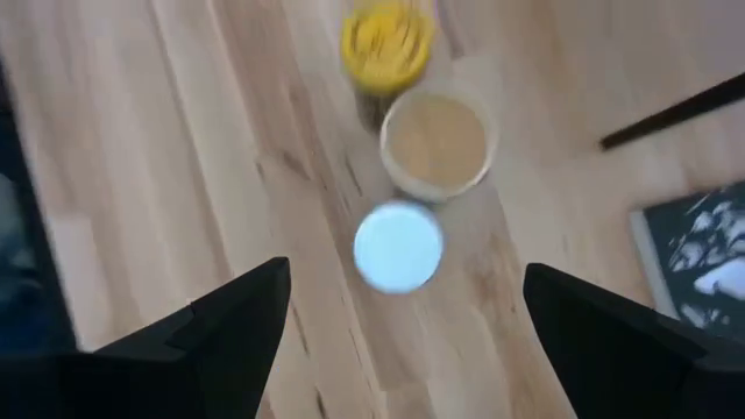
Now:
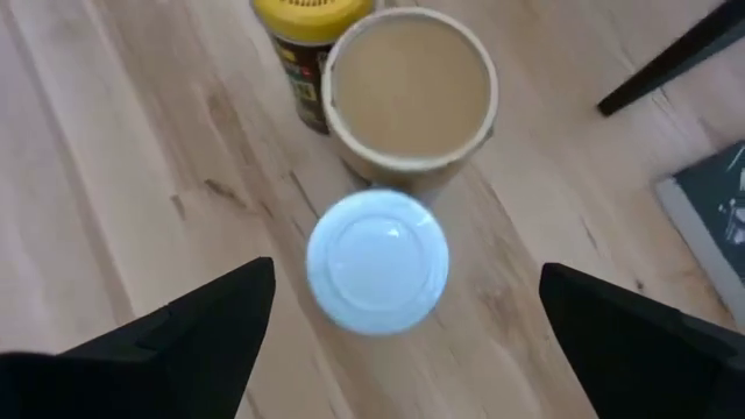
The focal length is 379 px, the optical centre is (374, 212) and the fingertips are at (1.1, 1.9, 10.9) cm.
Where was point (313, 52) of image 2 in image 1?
[378, 100]
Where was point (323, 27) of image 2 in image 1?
[387, 88]
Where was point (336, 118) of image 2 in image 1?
[387, 152]
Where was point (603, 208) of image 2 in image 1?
[582, 225]
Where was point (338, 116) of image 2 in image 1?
[388, 151]
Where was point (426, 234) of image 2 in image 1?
[429, 240]
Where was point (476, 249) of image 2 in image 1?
[475, 240]
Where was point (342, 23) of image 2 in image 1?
[400, 87]
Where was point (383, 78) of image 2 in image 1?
[420, 134]
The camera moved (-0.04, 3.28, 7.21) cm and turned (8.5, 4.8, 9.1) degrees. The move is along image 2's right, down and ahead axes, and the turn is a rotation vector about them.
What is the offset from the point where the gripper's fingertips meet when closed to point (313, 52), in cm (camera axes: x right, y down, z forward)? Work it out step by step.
Match in image 1: (378, 100)
Lens distortion: small
With the camera's turn undone = (378, 100) rotated by (-8.5, -4.8, -9.1) degrees = (334, 162)
Shift in y = 162 - 52 = 110 px
Pixels from centre = 162 - 212 = -50 px
Depth = (focal length * move down - pixels from centre * move ahead) / shift = (379 * 3.28 - (-50) * 7.21) / 110 = (1243.12 - (-360.5)) / 110 = 1603.62 / 110 = 14.6 cm
Right of the camera = (x - centre x) * depth / focal length = (313 - 374) * 14.6 / 379 = -2.3 cm
Down from the camera = (y - centre y) * depth / focal length = (52 - 212) * 14.6 / 379 = -6.2 cm
From the fingertips = (right, down, depth) - fingertips = (-2.3, -6.2, 14.6) - (1.1, 1.9, 10.9) = (-3.4, -8.1, 3.7) cm
Is that point where the fingertips would close? no
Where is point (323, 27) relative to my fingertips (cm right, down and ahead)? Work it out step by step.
Match in image 1: (387, 88)
Lens distortion: small
With the camera's turn undone = (387, 88) rotated by (-8.5, -4.8, -9.1) degrees = (341, 149)
Shift in y = 149 - 27 = 122 px
Pixels from centre = 149 - 212 = -63 px
Depth = (focal length * move down - pixels from centre * move ahead) / shift = (379 * 3.28 - (-63) * 7.21) / 122 = (1243.12 - (-454.23)) / 122 = 1697.35 / 122 = 13.9 cm
Right of the camera = (x - centre x) * depth / focal length = (323 - 374) * 13.9 / 379 = -1.9 cm
Down from the camera = (y - centre y) * depth / focal length = (27 - 212) * 13.9 / 379 = -6.8 cm
From the fingertips = (right, down, depth) - fingertips = (-1.9, -6.8, 13.9) - (1.1, 1.9, 10.9) = (-3.0, -8.7, 3.0) cm
Is that point where the fingertips would close? no
